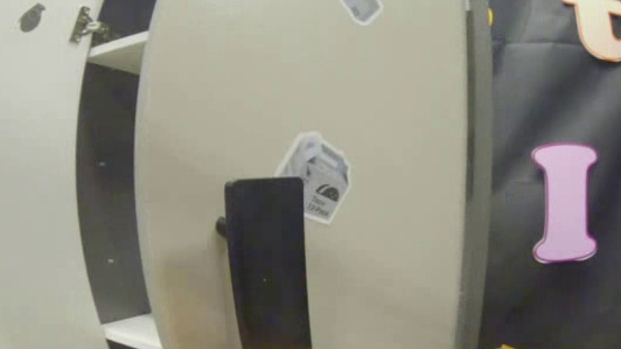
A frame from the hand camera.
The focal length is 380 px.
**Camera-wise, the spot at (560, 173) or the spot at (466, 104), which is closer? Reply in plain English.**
The spot at (466, 104), I think.

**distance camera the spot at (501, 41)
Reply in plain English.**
I'd say 80.4 centimetres.

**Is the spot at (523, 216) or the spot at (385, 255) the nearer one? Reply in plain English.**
The spot at (385, 255), it seems.

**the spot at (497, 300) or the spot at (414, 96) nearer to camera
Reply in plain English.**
Should be the spot at (414, 96).

